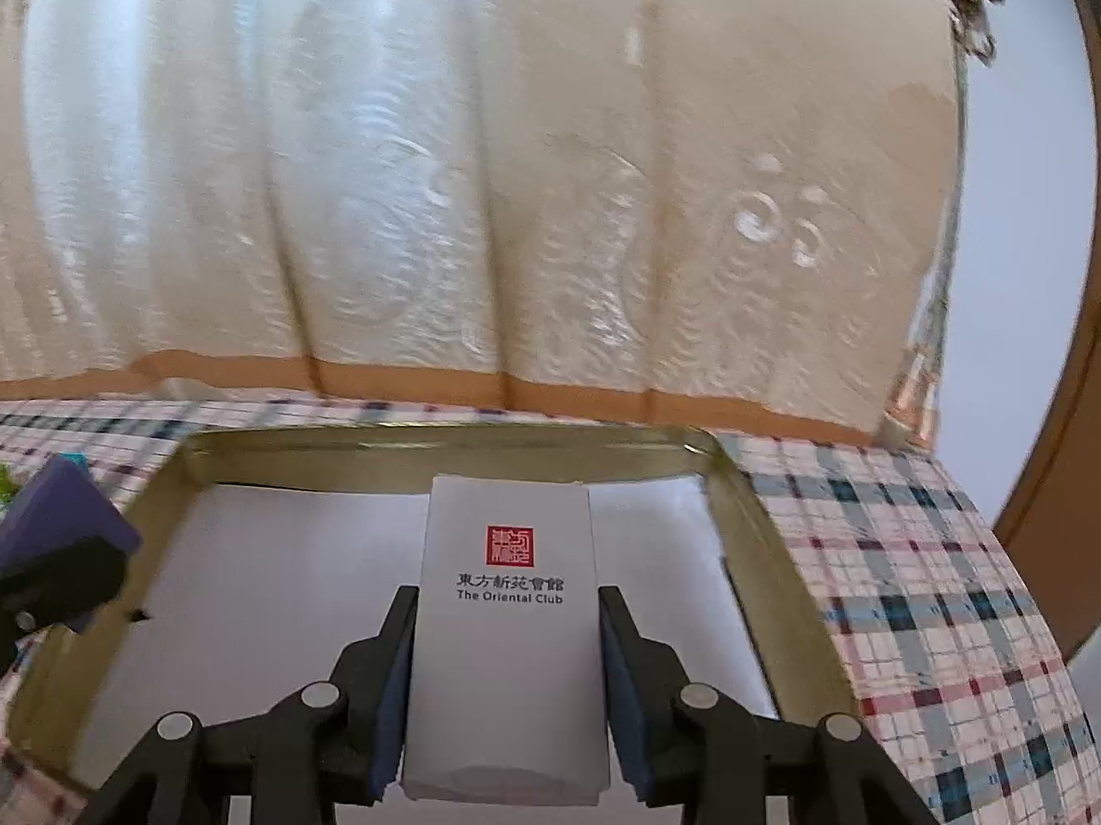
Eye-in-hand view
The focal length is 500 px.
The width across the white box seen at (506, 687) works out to 4 centimetres.
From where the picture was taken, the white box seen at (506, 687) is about 9 centimetres away.
